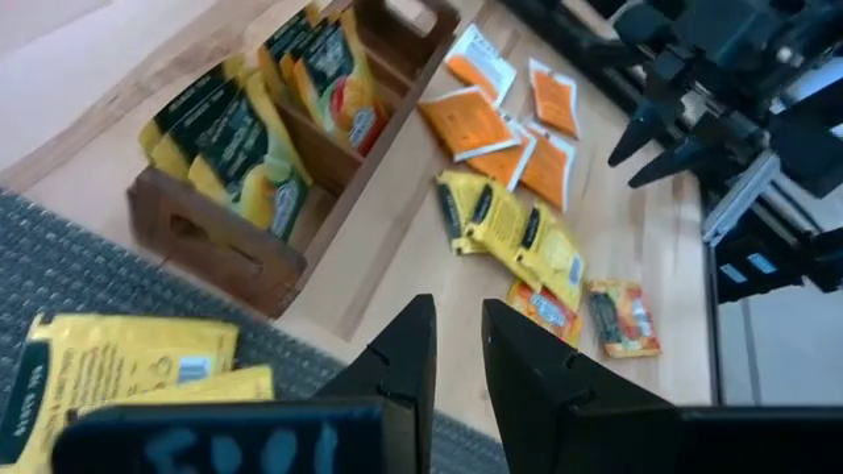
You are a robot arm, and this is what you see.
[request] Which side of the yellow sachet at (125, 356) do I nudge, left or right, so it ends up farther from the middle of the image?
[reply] right
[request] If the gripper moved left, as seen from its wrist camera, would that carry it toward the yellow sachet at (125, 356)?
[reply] yes
